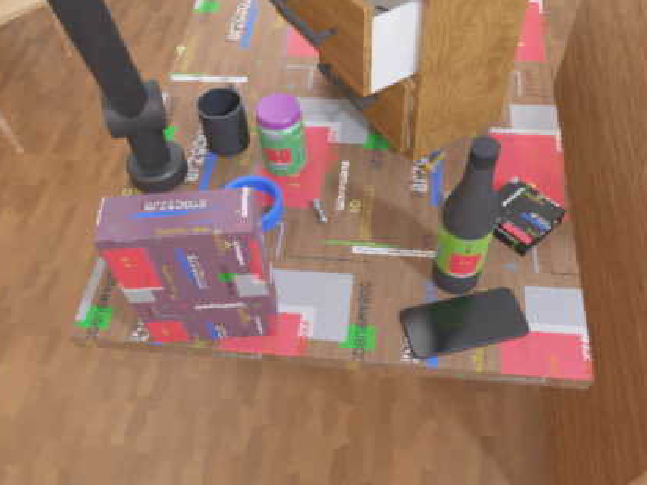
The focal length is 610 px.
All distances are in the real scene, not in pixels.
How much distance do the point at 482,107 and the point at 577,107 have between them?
626mm

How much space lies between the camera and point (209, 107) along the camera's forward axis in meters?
0.95

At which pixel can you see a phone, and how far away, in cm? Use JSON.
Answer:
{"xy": [464, 324], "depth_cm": 74.9}

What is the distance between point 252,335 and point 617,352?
0.68m

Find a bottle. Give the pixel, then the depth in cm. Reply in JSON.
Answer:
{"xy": [468, 222], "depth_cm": 67.1}

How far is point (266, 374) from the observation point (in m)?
1.60

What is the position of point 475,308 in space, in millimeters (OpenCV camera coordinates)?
(189, 83, 761)

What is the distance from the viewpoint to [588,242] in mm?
1274

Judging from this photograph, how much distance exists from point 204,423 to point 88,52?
1.09 meters

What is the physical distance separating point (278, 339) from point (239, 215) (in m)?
0.22

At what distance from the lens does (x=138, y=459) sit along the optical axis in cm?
147.8

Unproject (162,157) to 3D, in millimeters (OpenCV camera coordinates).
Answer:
(-234, -122, 888)

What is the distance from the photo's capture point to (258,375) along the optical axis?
1.60m

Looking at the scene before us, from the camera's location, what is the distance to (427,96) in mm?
839

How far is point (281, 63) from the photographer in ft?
3.56

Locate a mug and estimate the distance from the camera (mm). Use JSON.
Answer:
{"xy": [223, 129], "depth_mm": 909}

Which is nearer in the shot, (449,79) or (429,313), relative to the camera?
(429,313)

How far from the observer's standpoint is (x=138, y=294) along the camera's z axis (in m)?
0.67

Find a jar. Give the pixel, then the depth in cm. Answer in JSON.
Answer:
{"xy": [281, 134], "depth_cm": 85.2}
